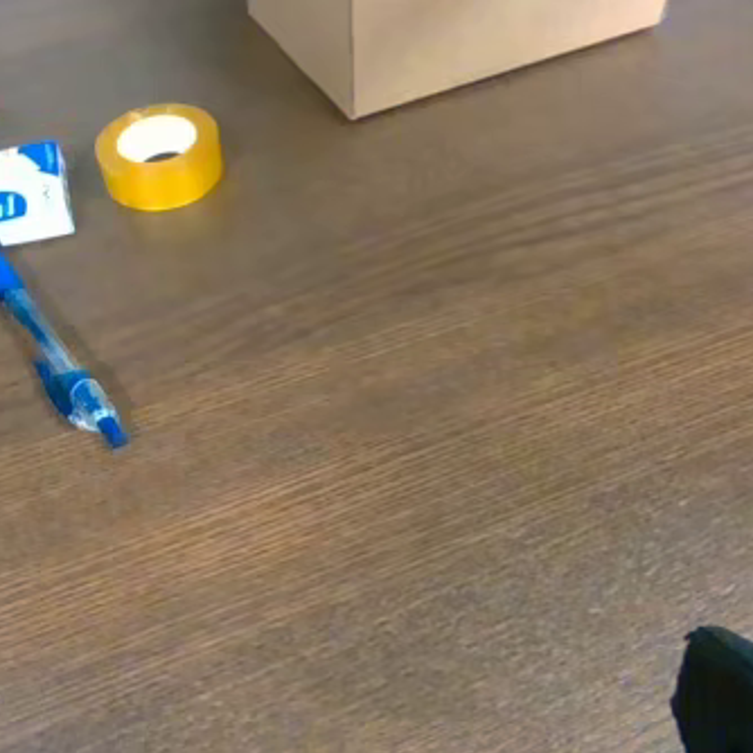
1. After a top-bottom mirror of this image, would the yellow tape roll sit in the left or right half?
A. right
B. left
B.
2. If the left half of the photo were blacked out, could you still see the yellow tape roll?
A. yes
B. no
B.
